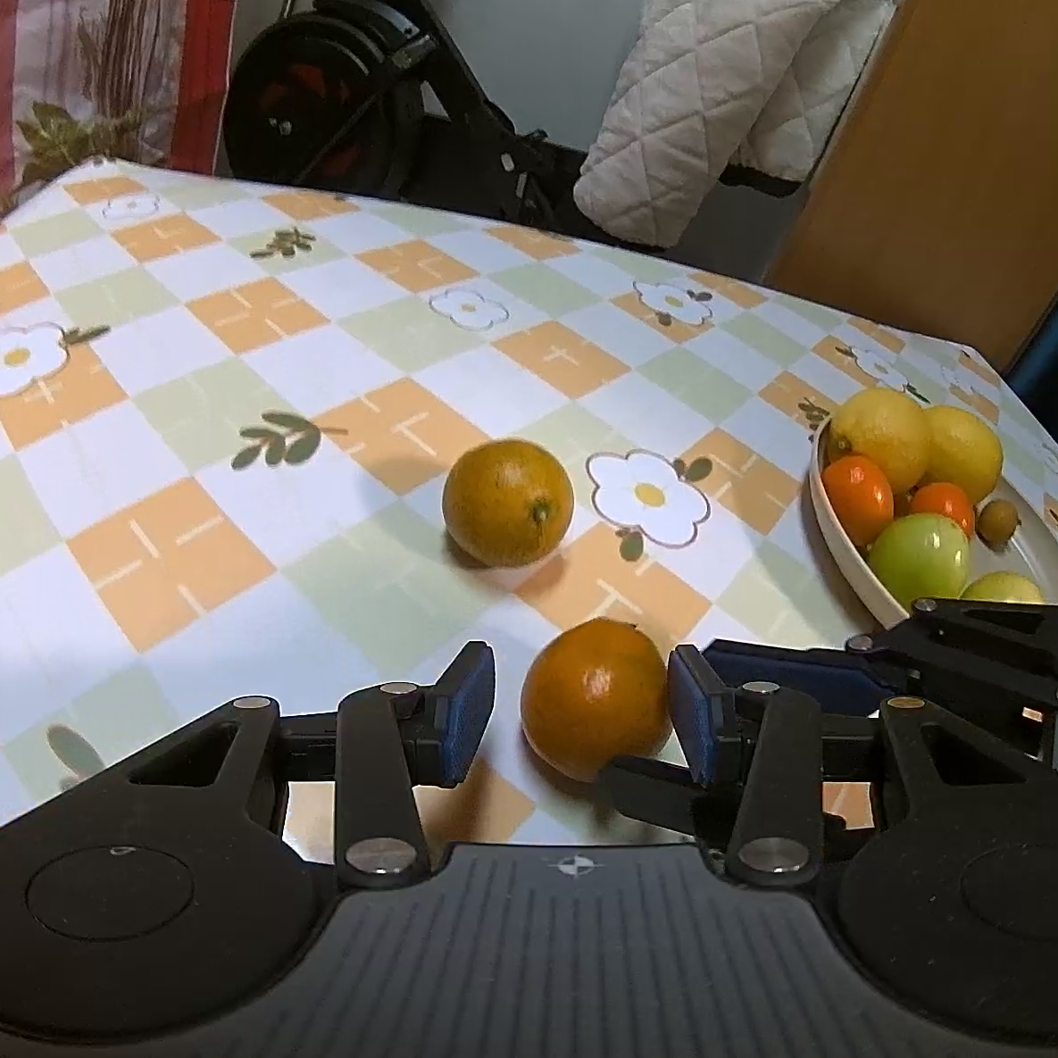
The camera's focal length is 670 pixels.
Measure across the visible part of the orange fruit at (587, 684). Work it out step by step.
Physical size: about 3.4 cm
Edge pixels: (564, 632), (619, 754)
Apparent size = sqrt((619 - 564)^2 + (754 - 632)^2) = 134 px
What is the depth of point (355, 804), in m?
0.067
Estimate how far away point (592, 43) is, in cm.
106.9
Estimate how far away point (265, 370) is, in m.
0.263
